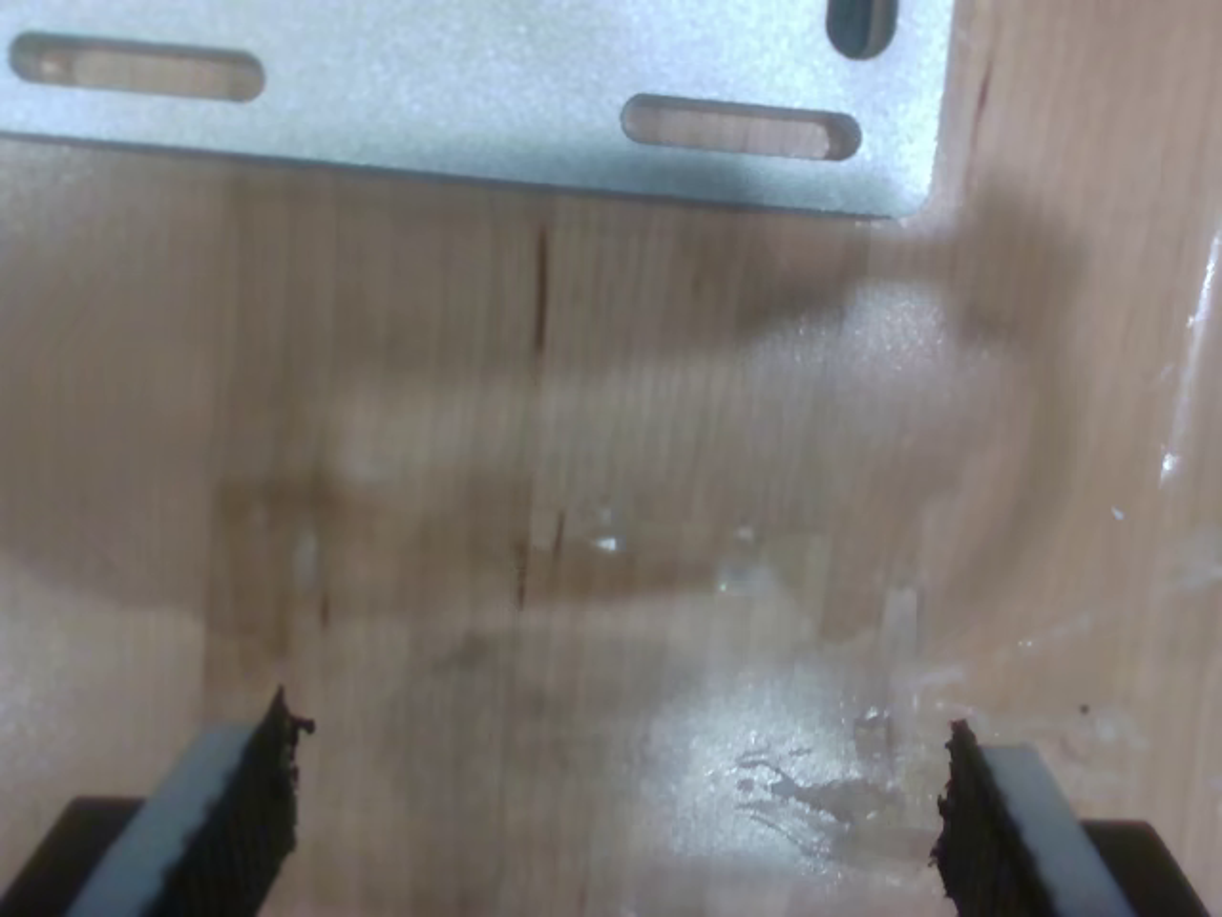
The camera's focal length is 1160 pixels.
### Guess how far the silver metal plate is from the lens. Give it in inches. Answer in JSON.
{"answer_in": 5.9}

